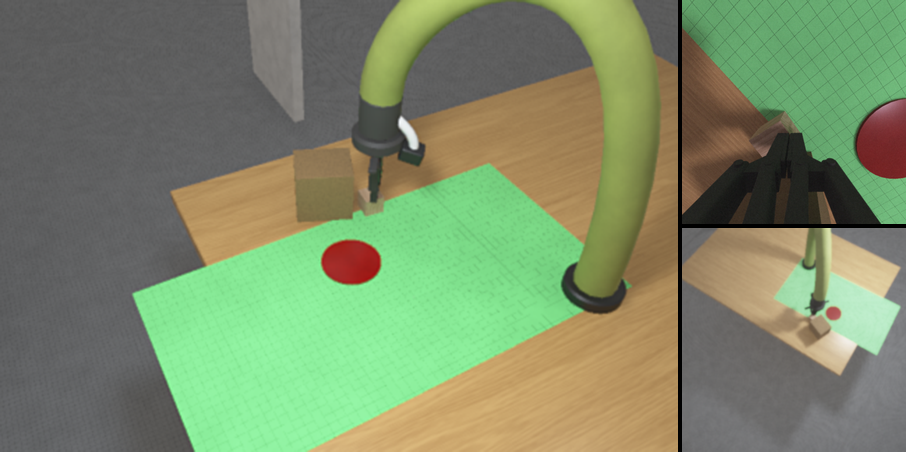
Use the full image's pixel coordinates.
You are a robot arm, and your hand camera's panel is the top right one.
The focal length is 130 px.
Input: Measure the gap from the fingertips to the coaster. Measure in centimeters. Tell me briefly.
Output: Close to 12.1 cm.
